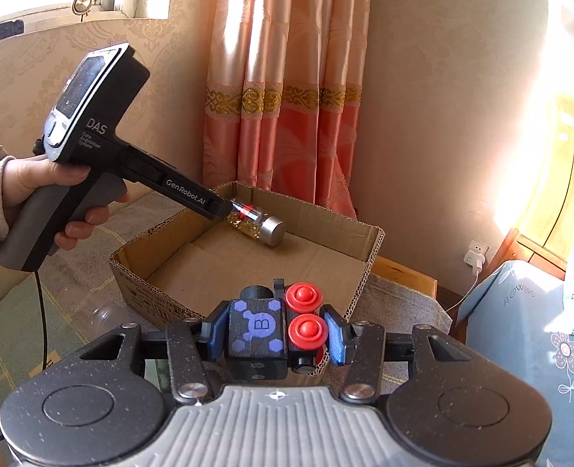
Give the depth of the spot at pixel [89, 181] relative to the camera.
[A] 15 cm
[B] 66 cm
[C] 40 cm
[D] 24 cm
[A]

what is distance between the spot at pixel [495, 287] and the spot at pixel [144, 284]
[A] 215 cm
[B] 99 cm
[B]

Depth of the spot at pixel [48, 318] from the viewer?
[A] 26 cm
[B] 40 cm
[A]

